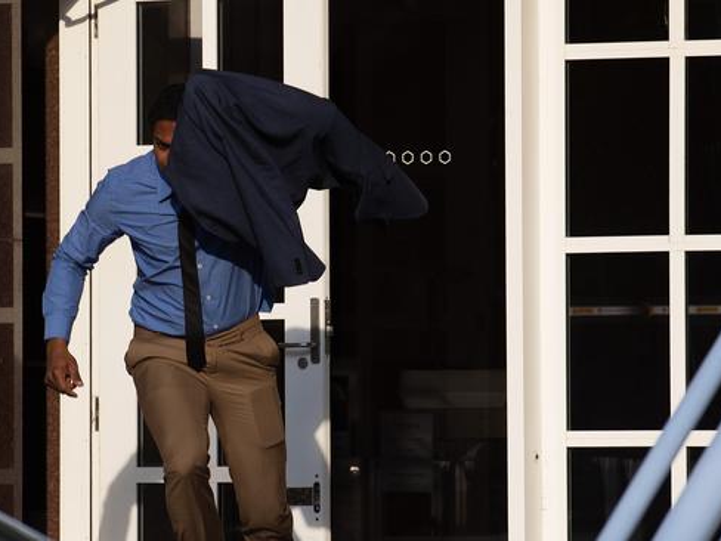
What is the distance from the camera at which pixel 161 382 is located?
11.7 m

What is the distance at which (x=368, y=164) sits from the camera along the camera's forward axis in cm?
1162

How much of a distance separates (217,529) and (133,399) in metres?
3.21

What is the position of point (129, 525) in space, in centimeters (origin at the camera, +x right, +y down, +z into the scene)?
(-84, 93, 1469)

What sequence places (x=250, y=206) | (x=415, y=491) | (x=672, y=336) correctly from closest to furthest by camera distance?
(x=250, y=206) → (x=672, y=336) → (x=415, y=491)

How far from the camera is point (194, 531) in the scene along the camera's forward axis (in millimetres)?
11445

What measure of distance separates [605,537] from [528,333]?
8.40m

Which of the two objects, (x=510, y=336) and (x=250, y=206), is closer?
(x=250, y=206)

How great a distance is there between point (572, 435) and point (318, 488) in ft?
3.09

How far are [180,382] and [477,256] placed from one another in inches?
399

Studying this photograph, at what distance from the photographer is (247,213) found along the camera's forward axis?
11.2 meters

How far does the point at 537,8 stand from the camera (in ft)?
46.6

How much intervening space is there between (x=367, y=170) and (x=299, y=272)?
577mm

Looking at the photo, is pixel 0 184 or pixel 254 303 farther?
pixel 0 184

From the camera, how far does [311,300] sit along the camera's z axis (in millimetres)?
14429

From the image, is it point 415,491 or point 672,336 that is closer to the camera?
point 672,336

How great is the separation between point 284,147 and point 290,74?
118 inches

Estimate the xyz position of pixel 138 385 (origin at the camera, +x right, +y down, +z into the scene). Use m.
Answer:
(-0.65, 0.34, 11.90)

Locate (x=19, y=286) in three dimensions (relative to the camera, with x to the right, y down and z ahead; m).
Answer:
(-1.21, 0.05, 14.32)

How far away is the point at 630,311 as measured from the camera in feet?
46.2

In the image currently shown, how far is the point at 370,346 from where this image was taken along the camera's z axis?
21734mm

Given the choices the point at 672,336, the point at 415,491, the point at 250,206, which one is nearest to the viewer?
the point at 250,206

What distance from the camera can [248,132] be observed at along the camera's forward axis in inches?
450
